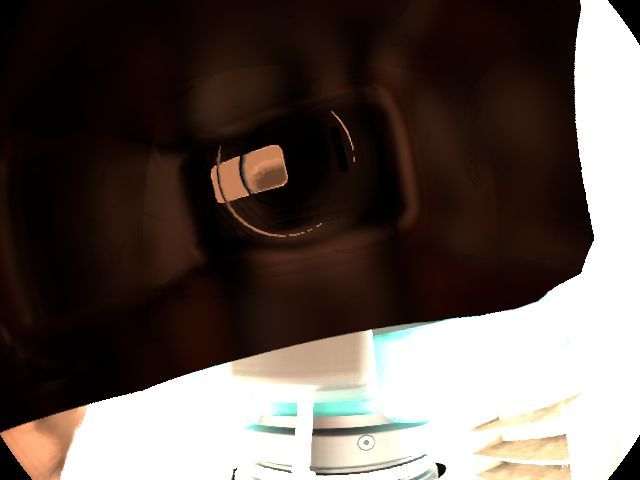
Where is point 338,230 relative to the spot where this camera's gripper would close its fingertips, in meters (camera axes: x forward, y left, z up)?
(-0.097, 0.001, -0.019)

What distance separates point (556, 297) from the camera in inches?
36.60

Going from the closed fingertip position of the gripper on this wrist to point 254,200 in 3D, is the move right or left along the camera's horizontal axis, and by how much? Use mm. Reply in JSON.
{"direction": "left", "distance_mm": 25}

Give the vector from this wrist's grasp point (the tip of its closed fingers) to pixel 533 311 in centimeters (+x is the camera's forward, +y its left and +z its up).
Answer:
(84.7, -146.9, -51.6)

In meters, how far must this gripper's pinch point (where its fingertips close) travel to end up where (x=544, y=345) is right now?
1.72

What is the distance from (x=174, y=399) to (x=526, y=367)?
8.819 feet

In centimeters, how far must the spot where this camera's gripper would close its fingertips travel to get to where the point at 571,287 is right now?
177.4

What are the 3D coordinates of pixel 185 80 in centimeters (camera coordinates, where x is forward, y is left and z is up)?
(2.7, 2.3, 2.8)

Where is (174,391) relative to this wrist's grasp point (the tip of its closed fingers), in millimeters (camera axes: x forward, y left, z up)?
(1276, 1338, -1409)

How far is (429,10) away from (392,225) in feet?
0.16

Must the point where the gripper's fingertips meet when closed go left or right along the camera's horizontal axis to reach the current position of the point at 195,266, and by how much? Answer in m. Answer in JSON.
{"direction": "left", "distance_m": 0.043}

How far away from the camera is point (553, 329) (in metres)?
0.84

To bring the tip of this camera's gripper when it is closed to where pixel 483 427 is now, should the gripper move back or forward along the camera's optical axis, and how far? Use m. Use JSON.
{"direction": "forward", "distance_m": 1.220}

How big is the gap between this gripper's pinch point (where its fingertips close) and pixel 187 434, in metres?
2.18

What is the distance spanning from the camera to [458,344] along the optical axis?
49 mm

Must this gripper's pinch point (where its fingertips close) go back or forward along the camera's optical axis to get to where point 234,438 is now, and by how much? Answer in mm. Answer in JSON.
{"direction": "forward", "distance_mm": 1458}

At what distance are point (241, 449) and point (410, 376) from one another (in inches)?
1.99

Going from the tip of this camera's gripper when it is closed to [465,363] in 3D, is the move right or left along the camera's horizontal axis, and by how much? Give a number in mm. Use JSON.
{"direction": "right", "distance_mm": 32}

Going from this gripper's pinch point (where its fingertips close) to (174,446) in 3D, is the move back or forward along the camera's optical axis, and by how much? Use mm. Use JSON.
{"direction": "forward", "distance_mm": 827}

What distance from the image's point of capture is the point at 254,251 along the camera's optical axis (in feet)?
0.21
